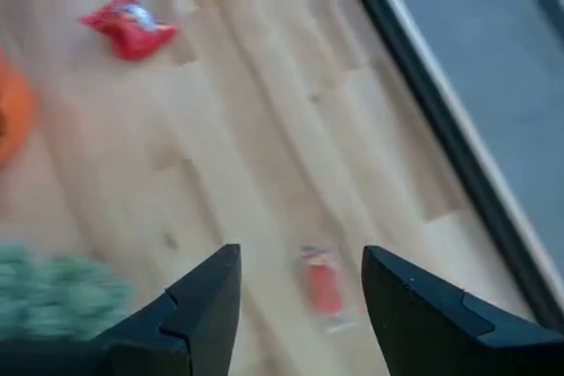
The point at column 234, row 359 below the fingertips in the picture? Yes.
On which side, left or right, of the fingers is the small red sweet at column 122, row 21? Should be left.
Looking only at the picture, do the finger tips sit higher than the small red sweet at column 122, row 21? No.
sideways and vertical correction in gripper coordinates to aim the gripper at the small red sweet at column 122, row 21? Go 15.9 centimetres left and 9.5 centimetres up.
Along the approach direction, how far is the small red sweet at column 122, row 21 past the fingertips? That'd be 29.9 centimetres.
